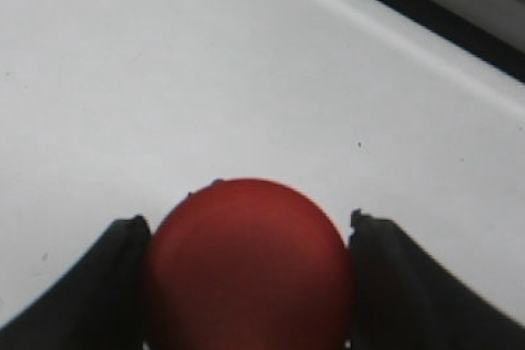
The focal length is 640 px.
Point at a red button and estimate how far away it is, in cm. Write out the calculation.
Pixel: (247, 290)
Opposite edges: (143, 294), (351, 294)
Span in the image = 351 - 143 = 208 px
True span ≈ 3.3 cm
Depth = focal length * true span / span in the image = 640 * 3.3 / 208 = 10.2 cm
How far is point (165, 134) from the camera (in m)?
0.292
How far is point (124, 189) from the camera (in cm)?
28.2
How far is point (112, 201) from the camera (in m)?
0.279
